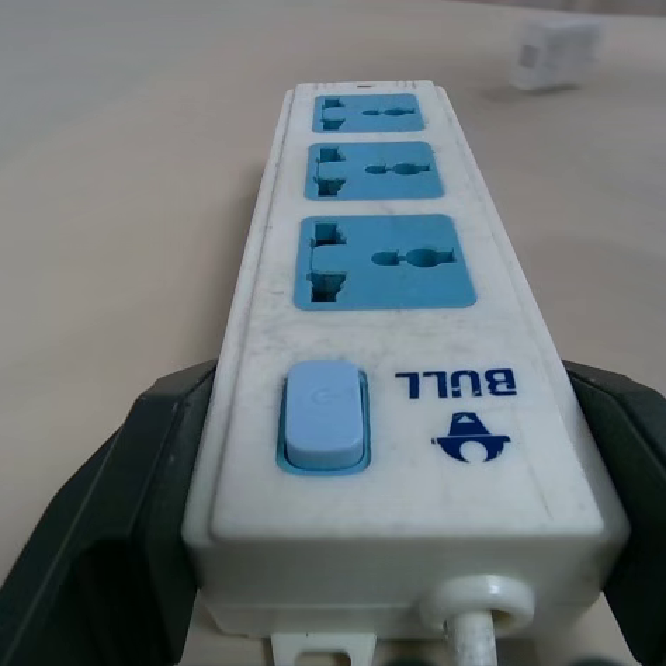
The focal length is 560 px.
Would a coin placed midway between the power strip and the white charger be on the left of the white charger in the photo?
yes
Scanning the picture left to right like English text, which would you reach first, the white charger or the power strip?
the power strip
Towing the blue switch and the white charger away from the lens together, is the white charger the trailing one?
no
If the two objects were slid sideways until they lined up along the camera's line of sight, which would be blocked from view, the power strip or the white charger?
the white charger
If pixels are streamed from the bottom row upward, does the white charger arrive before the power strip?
no
